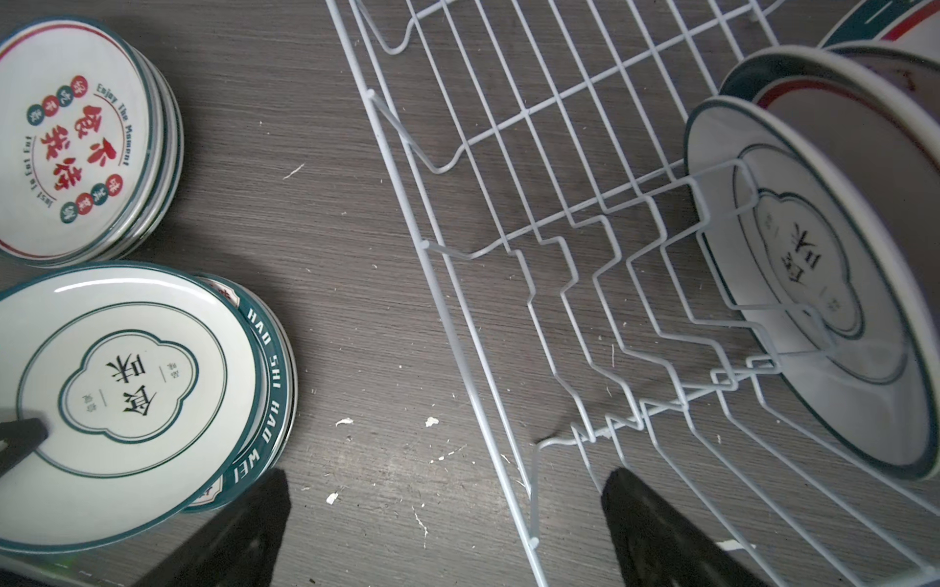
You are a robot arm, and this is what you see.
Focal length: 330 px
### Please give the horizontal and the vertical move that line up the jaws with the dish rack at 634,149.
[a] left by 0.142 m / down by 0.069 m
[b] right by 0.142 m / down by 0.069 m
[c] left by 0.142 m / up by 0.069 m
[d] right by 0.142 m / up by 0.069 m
d

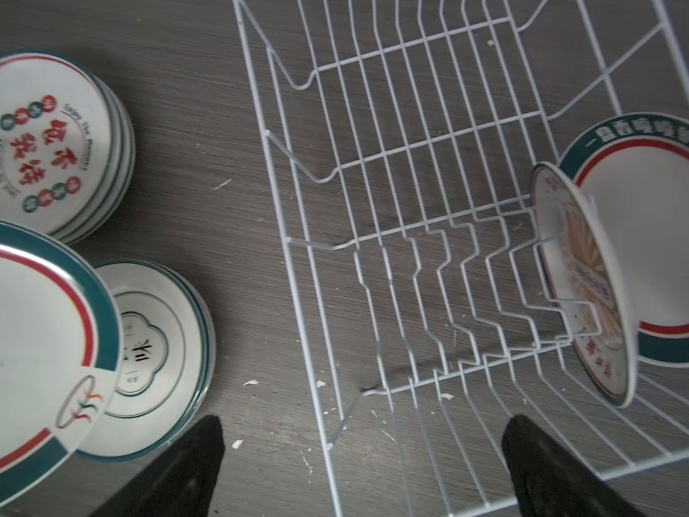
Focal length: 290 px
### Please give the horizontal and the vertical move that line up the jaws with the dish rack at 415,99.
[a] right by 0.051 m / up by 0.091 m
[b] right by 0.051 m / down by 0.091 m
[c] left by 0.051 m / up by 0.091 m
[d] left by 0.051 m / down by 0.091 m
a

